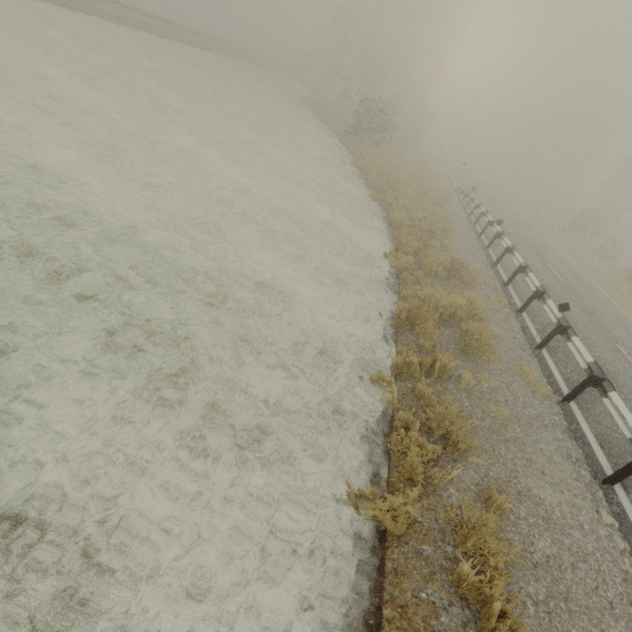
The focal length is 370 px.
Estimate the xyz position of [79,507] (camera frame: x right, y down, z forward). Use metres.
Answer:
(-2.24, 1.82, 3.43)

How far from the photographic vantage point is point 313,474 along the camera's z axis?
4.54m

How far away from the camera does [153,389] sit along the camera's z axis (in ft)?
15.7

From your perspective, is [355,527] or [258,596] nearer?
[258,596]

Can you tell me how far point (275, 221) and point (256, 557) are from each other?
8924 mm

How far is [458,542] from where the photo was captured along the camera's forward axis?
12.9 ft

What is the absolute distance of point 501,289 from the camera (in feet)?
40.7

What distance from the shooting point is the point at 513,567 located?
399cm

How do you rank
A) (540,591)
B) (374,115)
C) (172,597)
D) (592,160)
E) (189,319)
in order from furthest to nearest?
1. (592,160)
2. (374,115)
3. (189,319)
4. (540,591)
5. (172,597)

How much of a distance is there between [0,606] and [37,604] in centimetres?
23

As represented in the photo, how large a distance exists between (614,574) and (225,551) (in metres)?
4.90

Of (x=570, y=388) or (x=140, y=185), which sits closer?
(x=570, y=388)

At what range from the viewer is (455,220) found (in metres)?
18.9

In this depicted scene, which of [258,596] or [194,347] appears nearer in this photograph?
[258,596]

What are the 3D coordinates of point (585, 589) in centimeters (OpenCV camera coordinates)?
(320, 324, 412)

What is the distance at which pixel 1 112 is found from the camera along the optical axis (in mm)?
9816

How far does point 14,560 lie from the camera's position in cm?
297

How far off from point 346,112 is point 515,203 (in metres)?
21.3

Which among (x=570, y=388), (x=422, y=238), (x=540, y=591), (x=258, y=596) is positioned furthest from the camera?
(x=422, y=238)

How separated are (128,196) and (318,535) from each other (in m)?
8.35
